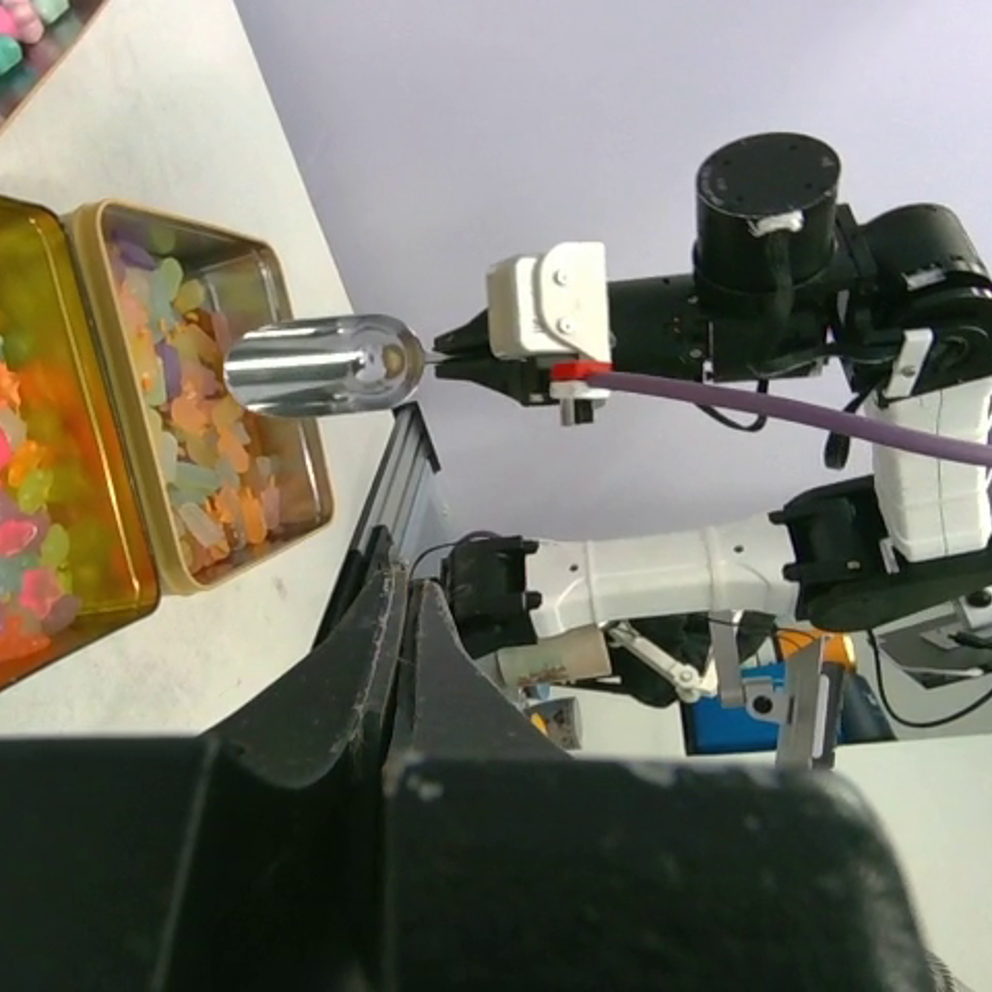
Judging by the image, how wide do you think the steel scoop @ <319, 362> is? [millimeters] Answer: 50 mm.
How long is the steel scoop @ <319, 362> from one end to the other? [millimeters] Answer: 112 mm.
